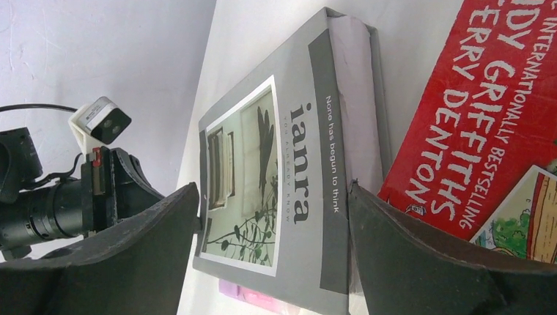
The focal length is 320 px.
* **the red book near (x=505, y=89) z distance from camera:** 12.3 centimeters.
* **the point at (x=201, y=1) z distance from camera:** 47.5 centimeters.
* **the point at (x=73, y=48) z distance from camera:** 43.1 centimeters.
